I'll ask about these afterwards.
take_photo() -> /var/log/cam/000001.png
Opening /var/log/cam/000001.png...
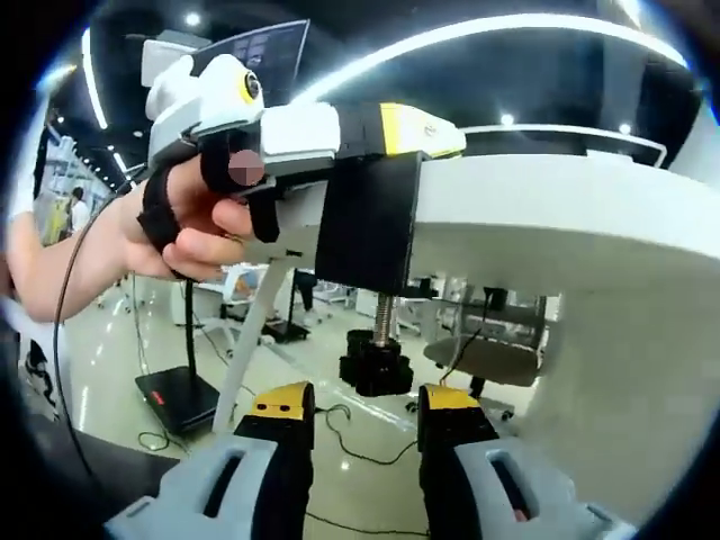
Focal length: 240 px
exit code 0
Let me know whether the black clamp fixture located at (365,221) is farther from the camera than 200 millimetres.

No.

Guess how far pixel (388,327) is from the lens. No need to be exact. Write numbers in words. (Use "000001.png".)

One hundred fourteen millimetres.

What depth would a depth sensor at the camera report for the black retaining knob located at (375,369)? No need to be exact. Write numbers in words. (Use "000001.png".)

One hundred four millimetres.

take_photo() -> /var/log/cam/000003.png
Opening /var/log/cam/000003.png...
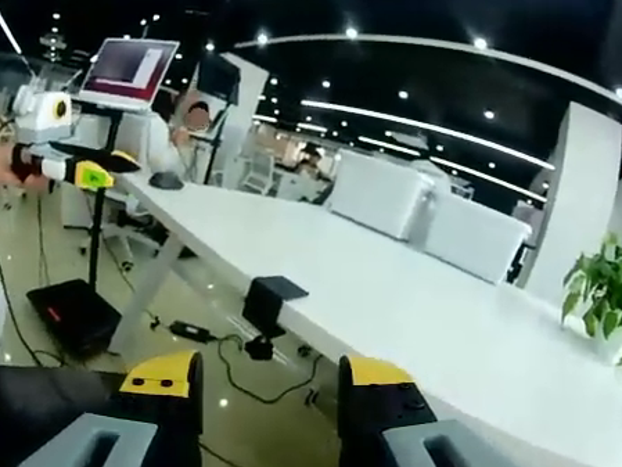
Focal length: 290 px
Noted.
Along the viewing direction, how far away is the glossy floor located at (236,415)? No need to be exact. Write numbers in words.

Nine hundred twenty-seven millimetres.

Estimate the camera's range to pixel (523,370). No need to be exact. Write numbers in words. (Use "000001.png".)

Seven hundred thirty-seven millimetres.

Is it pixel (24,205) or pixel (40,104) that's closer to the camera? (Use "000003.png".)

Pixel (40,104).

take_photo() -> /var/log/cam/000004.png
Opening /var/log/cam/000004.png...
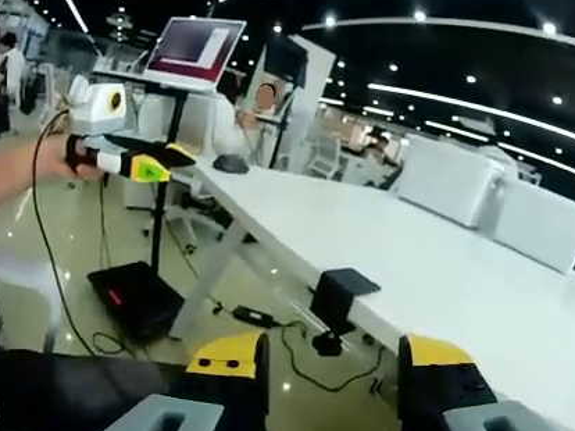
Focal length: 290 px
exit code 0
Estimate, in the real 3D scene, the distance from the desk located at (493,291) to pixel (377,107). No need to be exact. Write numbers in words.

Four thousand nine hundred seventy-three millimetres.

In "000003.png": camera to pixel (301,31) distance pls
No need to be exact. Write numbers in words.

Three thousand four hundred seventy-six millimetres.

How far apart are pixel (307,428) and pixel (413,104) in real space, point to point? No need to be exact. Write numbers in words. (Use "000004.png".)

Four thousand nine hundred eighty-four millimetres.

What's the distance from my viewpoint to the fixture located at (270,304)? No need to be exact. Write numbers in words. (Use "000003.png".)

Three hundred nineteen millimetres.

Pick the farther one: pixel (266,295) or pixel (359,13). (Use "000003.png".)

Pixel (359,13).

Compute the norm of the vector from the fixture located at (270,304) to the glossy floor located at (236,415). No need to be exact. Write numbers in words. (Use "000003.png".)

Eight hundred eighty-nine millimetres.

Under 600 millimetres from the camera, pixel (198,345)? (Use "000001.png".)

No.

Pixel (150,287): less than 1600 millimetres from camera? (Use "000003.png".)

Yes.

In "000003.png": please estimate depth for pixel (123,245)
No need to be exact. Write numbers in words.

One thousand six hundred seventy-six millimetres.

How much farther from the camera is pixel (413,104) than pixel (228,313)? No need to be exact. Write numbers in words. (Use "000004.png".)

Three thousand one hundred forty-one millimetres.

